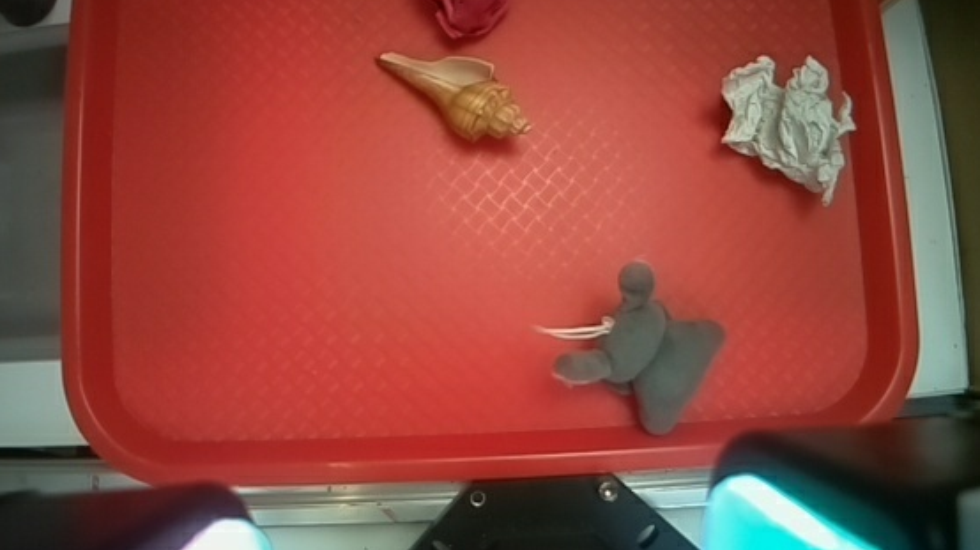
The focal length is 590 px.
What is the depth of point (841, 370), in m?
0.287
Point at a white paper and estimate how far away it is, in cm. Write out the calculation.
Position in the image: (788, 122)
Edges: (726, 76), (842, 144)
Apparent size = √((842 - 726)² + (144 - 76)²) = 134 px
Real size ≈ 6.3 cm
Distance = focal length × real size / apparent size = 590 × 6.3 / 134 = 27.7 cm
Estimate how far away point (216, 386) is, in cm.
28.5
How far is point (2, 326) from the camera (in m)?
0.300
